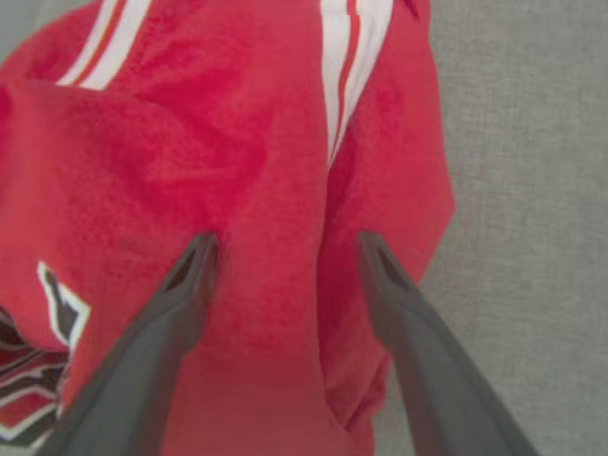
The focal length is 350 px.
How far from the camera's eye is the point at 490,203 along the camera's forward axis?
0.144 meters

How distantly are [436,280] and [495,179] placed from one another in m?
0.049

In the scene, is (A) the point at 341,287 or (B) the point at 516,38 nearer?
(A) the point at 341,287

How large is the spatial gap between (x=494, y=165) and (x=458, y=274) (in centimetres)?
4.8

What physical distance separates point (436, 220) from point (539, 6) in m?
0.120

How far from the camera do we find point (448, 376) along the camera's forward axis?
0.065m

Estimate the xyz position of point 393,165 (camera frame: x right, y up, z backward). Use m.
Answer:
(0.032, 0.022, -0.125)

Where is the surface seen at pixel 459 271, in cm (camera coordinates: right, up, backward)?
(6.3, -1.7, -14.2)

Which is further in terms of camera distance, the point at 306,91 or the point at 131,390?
the point at 306,91

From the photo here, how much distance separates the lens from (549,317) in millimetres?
137

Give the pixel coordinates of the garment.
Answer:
(188, 186)

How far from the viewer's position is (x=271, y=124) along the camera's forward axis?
0.111 m

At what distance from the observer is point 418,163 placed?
129 mm

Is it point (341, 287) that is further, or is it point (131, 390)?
point (341, 287)

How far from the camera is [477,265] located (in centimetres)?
14.2

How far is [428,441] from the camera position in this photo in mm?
63

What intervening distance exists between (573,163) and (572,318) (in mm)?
63

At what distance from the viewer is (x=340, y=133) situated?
0.408ft
